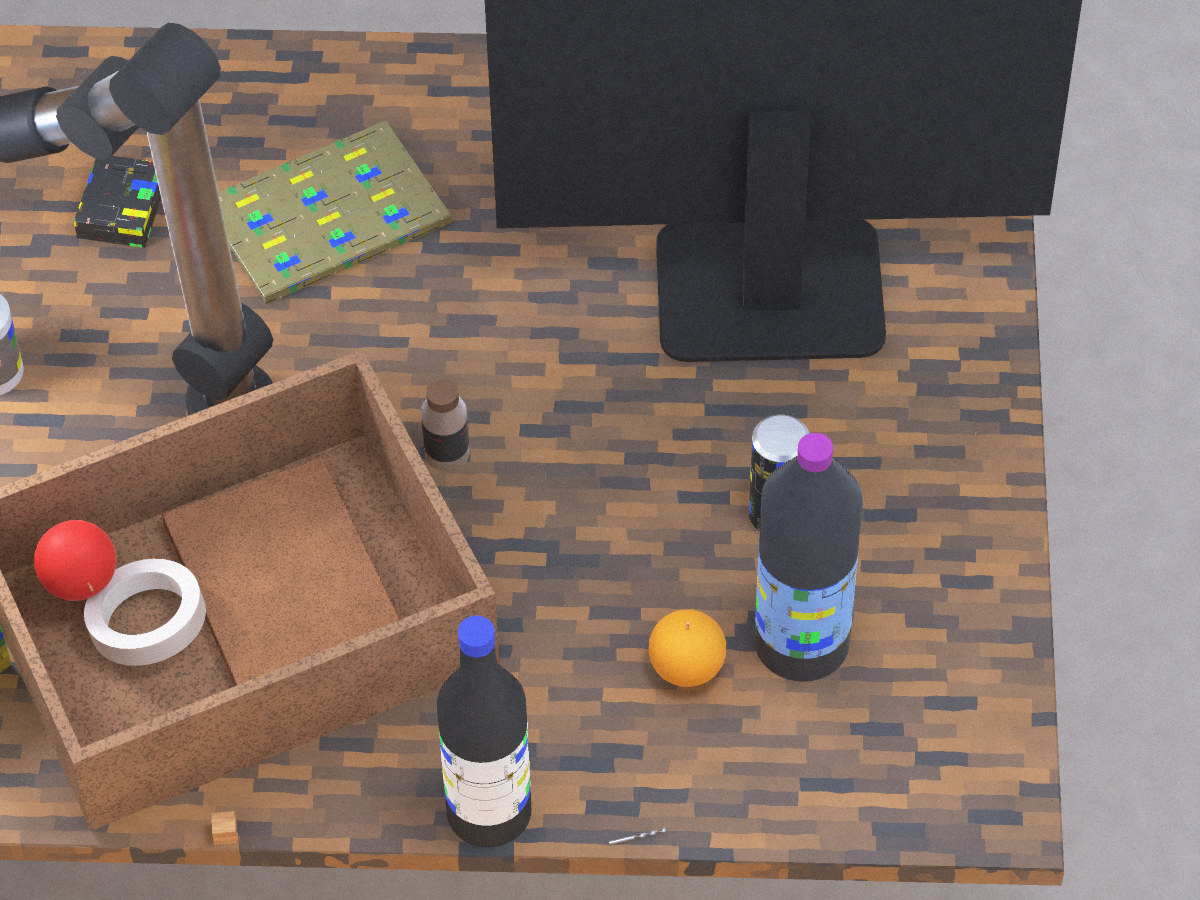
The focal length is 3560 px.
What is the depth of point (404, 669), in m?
3.20
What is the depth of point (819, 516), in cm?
305.4
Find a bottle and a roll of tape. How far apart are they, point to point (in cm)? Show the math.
Bottle: at (484, 743), depth ≈ 301.1 cm
Roll of tape: at (156, 639), depth ≈ 322.2 cm
Difference across the image ≈ 31.3 cm
Depth difference = 322.2 − 301.1 = 21.1 cm
Straight-line distance = √(difference across the image² + depth difference²) = √(31.3² + 21.1²) = 37.7 cm
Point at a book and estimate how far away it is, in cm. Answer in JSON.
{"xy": [329, 211], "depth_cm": 355.9}
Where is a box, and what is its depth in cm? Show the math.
Position in the image: (279, 570)
Edge pixels: (204, 600), (357, 533)
Size in the image = √((357 − 204)² + (600 − 533)²) = 167 px
Real size ≈ 15.6 cm
Depth = focal length × real size / size in the image = 3560 × 15.6 / 167 = 332.6 cm
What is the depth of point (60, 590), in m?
3.23
